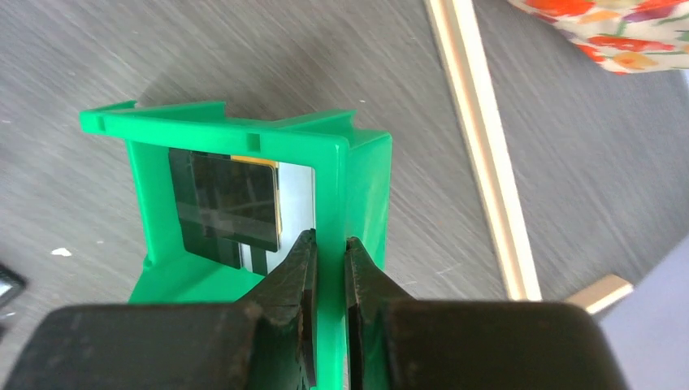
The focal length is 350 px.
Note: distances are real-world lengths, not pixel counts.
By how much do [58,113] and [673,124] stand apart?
1.919 feet

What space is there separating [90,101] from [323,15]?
0.575 feet

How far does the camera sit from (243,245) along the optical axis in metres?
0.23

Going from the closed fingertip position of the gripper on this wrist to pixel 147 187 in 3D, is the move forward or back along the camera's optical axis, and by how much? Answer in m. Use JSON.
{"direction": "forward", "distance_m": 0.074}

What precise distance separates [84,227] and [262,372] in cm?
29.2

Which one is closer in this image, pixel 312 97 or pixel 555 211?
pixel 312 97

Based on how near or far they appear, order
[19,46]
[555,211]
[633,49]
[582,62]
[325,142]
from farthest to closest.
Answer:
1. [555,211]
2. [582,62]
3. [633,49]
4. [19,46]
5. [325,142]

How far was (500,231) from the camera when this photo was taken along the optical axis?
0.34 metres

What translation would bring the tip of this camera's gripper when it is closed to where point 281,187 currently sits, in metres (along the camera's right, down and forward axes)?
(-0.030, -0.025, 0.051)

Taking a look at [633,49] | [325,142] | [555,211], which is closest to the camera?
[325,142]

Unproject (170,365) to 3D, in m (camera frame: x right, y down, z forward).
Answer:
(-0.015, 0.014, 0.030)

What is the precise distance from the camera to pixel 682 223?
444 millimetres

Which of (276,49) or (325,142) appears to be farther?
(276,49)

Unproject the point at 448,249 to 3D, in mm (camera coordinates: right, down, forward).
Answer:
(109, 51, 355)

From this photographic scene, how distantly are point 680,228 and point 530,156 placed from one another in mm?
278

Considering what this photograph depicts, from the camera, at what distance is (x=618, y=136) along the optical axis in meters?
0.37

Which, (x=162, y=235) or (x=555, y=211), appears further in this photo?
(x=555, y=211)

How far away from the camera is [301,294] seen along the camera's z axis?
0.276 feet

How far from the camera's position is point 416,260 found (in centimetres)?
34.8

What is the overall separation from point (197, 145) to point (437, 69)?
228 mm

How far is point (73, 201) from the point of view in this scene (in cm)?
25.4

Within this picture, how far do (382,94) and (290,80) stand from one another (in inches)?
2.99

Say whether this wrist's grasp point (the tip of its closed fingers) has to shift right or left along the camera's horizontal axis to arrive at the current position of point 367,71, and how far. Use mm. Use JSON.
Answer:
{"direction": "right", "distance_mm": 25}

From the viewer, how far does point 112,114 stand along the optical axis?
15.7 centimetres

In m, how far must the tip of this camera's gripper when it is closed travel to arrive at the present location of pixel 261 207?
0.08

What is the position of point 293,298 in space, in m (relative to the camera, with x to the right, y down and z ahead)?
(-0.011, 0.023, 0.081)

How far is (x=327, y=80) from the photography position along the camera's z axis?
275 millimetres
